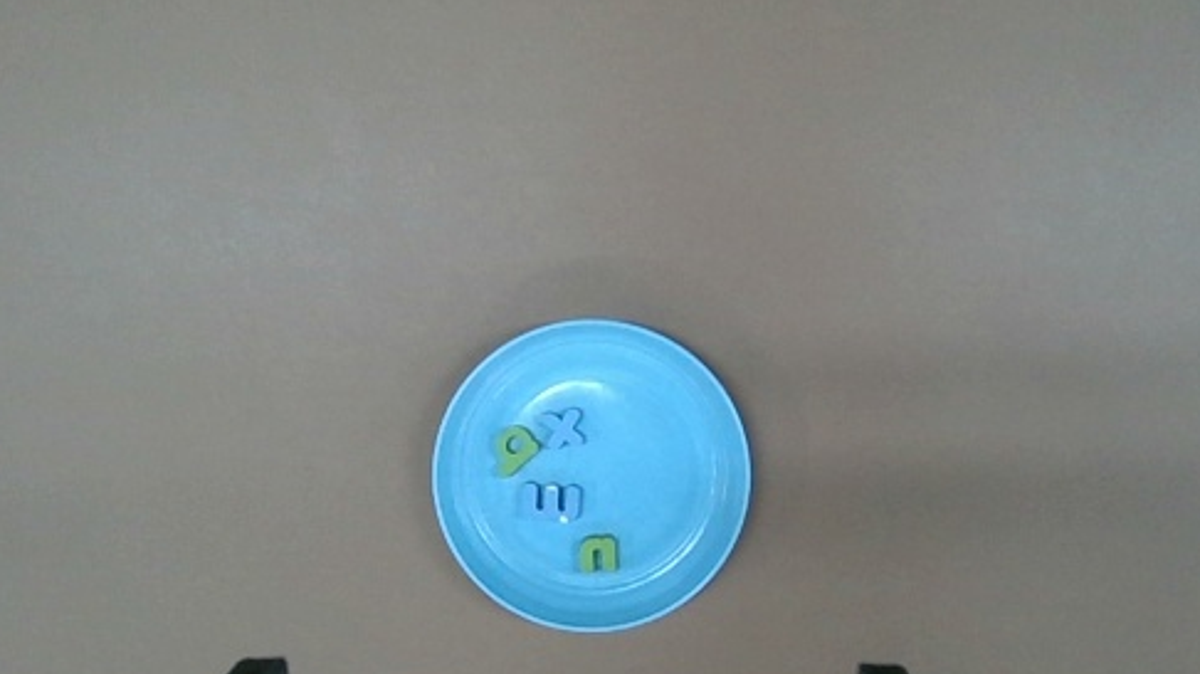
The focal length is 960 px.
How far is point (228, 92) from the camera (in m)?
0.602
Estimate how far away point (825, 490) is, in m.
0.630
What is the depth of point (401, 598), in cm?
63.1
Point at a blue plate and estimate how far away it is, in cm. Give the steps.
Location: (593, 455)
Edges: (433, 476), (749, 476)
Span in pixels = 749 − 433 = 316 px
True span ≈ 19.9 cm
Depth = focal length × true span / span in pixels = 960 × 19.9 / 316 = 60.5 cm
